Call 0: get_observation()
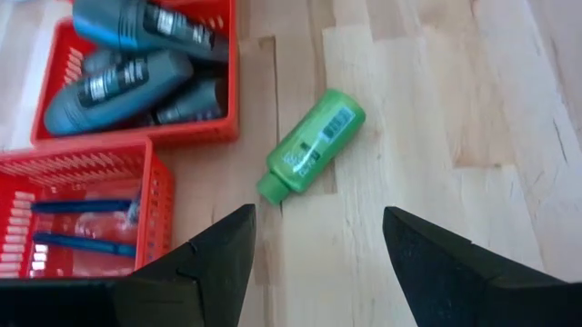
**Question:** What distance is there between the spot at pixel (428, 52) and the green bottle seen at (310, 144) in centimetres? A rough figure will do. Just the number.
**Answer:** 14

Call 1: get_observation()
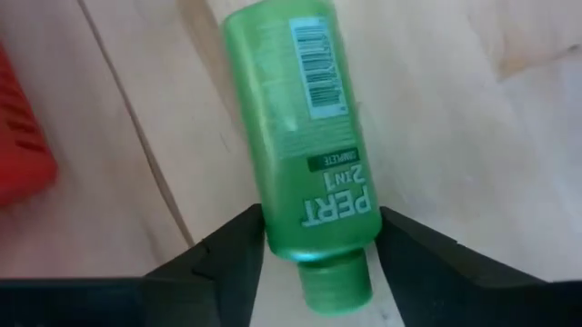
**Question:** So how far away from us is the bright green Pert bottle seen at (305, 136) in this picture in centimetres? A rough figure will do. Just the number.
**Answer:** 8

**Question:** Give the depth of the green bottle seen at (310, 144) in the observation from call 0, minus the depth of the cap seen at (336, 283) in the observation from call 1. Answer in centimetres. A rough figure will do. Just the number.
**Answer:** 13

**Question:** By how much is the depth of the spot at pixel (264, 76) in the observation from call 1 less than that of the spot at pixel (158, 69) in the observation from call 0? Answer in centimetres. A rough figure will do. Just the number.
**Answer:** 12

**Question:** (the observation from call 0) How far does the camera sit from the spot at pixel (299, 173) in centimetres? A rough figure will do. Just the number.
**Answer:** 21

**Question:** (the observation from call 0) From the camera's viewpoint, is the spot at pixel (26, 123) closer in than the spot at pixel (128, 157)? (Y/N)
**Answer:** N

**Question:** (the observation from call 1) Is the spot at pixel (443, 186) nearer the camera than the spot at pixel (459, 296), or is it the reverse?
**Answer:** spot at pixel (459, 296)

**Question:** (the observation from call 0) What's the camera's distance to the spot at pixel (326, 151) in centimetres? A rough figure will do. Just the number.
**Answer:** 21

